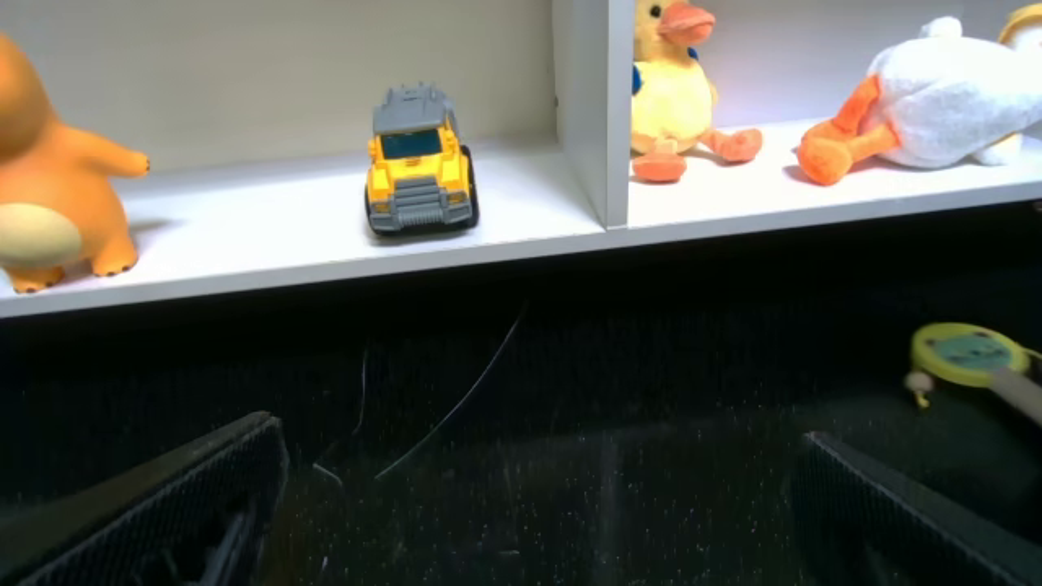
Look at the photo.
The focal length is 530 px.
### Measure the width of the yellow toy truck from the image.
0.053 metres

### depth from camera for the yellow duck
0.341 metres

